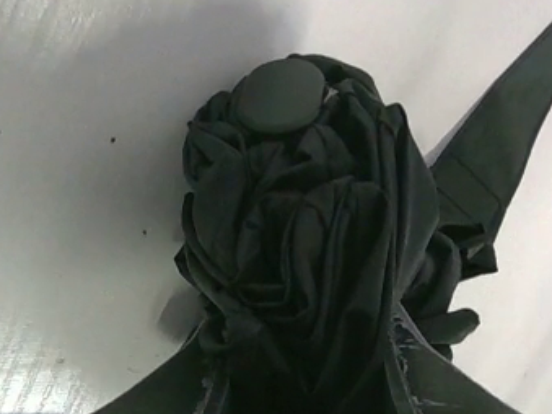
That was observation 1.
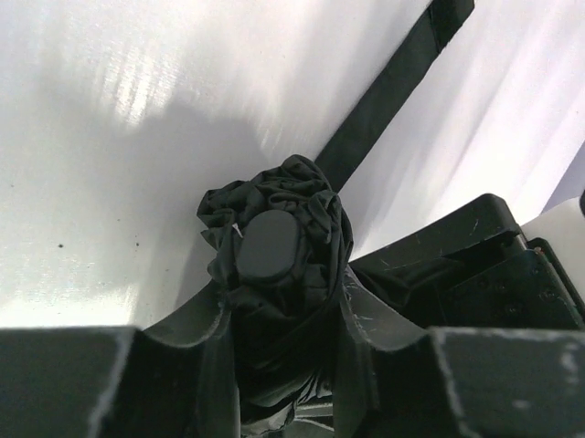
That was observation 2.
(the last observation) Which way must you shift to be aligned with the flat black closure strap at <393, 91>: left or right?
Right, that's it.

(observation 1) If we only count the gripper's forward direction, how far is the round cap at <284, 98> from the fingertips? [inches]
Approximately 0.4 in.

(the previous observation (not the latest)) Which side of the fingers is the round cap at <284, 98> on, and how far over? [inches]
0.2 in to the left, more or less.

